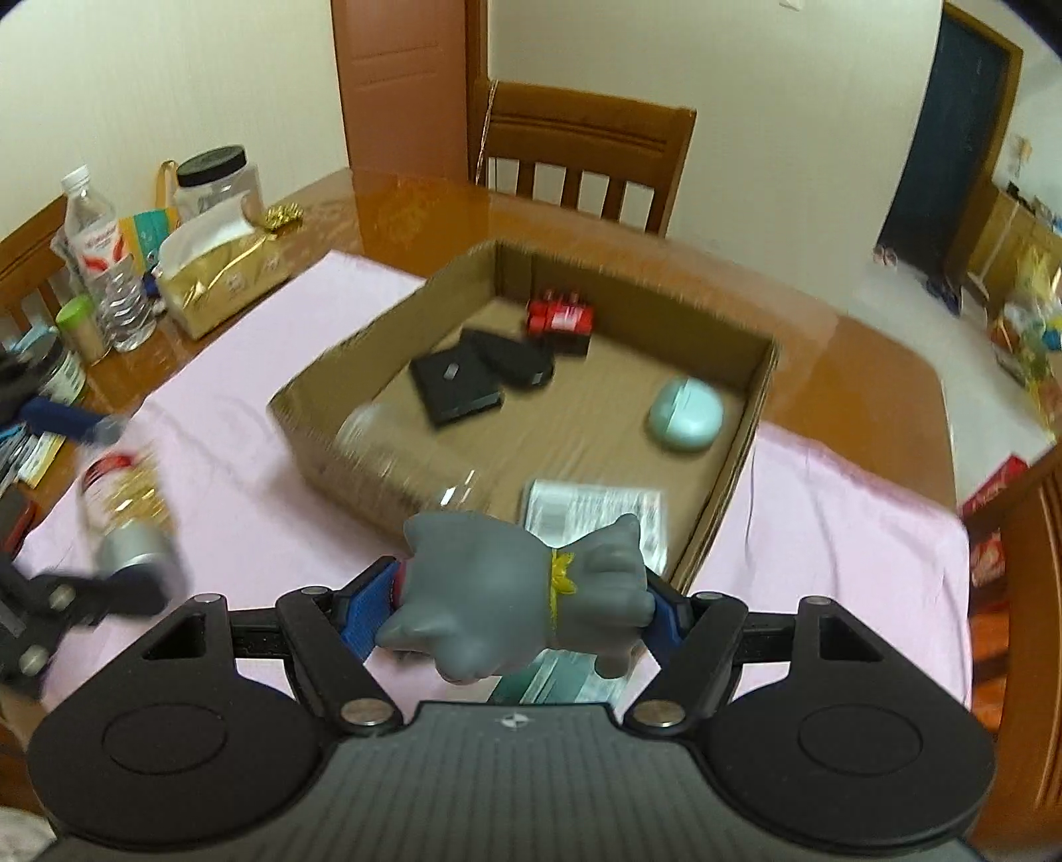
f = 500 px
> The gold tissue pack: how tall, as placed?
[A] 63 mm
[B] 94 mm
B
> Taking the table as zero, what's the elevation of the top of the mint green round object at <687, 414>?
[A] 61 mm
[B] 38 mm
B
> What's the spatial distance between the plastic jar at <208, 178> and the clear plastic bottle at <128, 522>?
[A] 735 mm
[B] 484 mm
B
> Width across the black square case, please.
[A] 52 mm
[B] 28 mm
A
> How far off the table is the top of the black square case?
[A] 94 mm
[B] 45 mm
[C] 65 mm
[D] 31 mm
D
